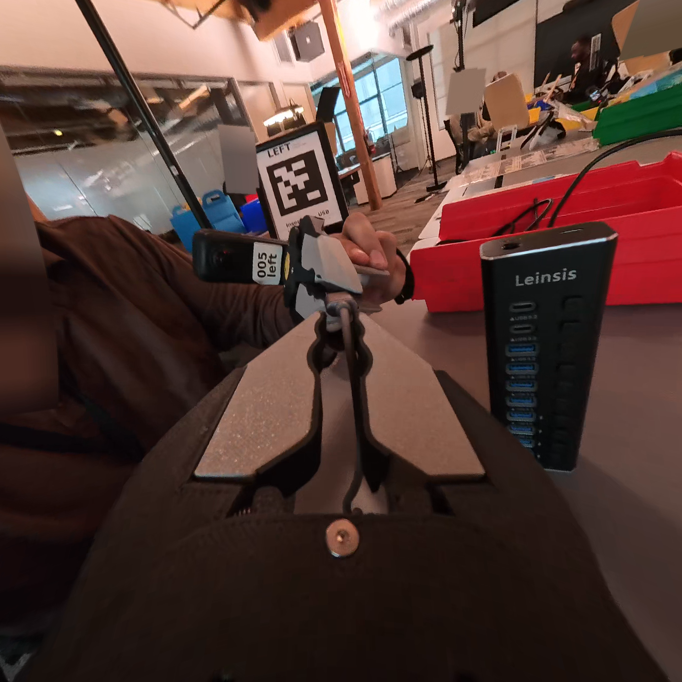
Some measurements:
Could you check which is nearer to the camera, point 126,679 or point 370,165?
point 126,679
What distance separates point 120,149 from the camera in meters? Leave out the unit.
3.43
how far is point 120,149 from point 269,43 in real life
Measure in meters. Leave out the unit.
3.20
